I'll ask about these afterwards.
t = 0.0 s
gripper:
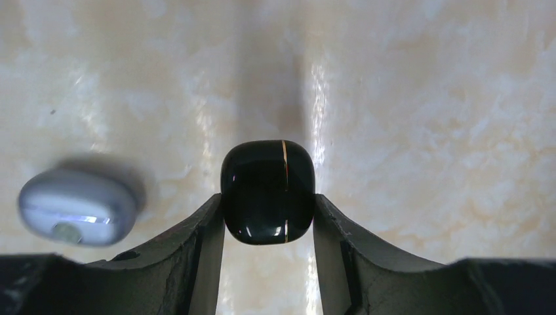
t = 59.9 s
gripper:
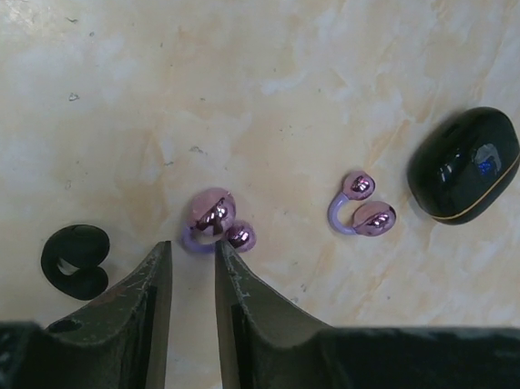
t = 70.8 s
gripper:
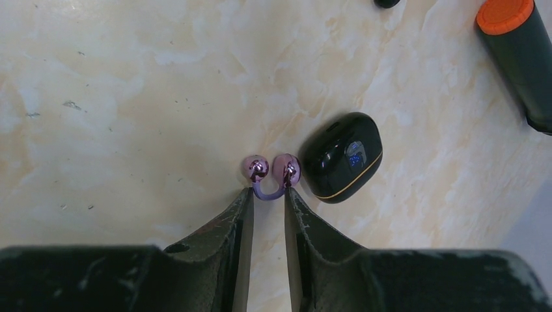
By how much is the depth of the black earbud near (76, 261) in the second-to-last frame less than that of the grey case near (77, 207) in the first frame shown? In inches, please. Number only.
1.1
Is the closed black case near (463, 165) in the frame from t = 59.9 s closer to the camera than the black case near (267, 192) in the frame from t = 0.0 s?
no
